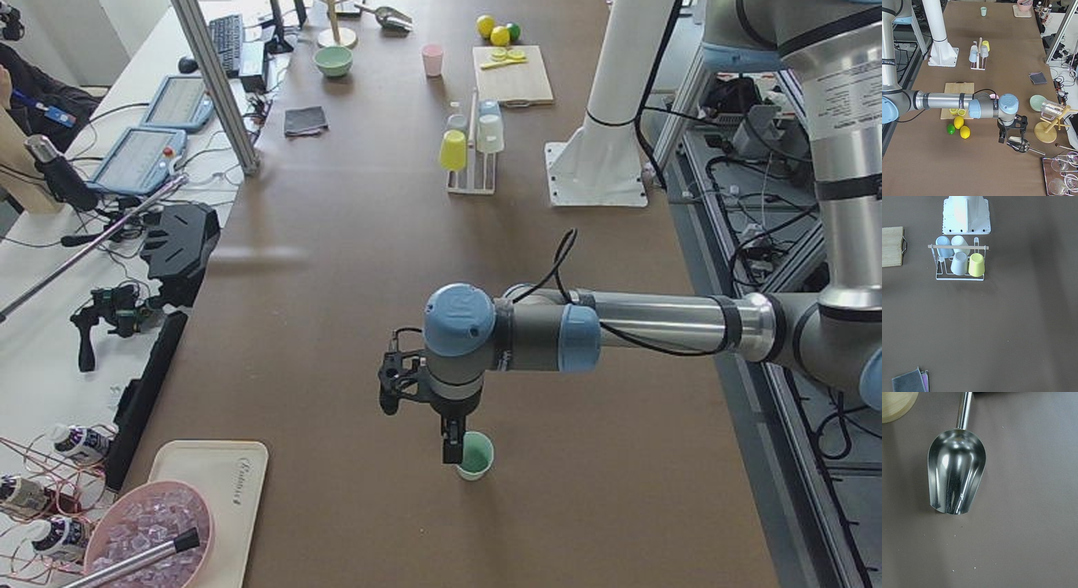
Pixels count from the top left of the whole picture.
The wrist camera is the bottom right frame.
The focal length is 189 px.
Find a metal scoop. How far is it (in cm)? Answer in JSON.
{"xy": [956, 471], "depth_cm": 32.3}
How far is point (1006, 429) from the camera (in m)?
0.354
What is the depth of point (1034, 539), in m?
0.342
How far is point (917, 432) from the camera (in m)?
0.358
